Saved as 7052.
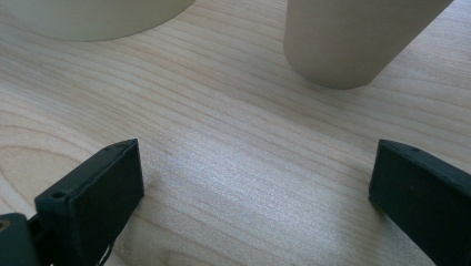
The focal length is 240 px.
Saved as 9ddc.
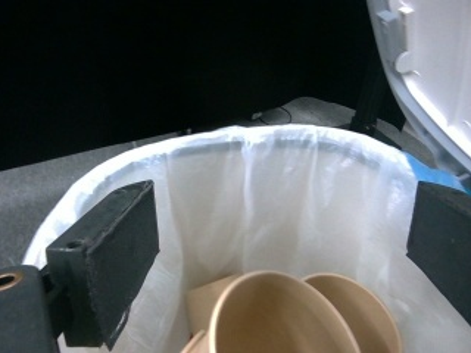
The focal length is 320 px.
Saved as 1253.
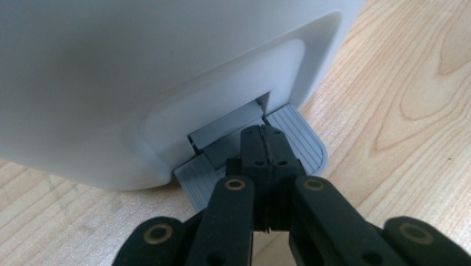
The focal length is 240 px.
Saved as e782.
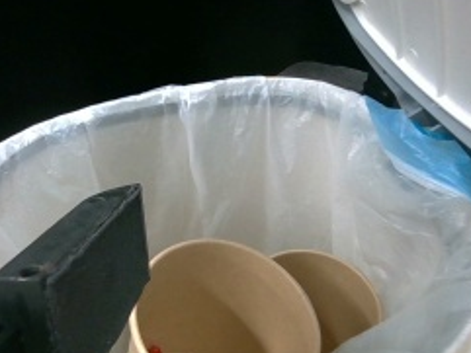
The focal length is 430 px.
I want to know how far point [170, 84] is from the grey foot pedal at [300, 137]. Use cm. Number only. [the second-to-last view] 6.1
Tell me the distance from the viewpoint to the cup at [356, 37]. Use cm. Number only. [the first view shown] 8.9
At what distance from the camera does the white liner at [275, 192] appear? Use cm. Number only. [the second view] 22.8
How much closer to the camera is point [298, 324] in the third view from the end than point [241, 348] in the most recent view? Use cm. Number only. 4.9
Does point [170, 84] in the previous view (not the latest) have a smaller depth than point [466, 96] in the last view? yes
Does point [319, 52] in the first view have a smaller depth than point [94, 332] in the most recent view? no
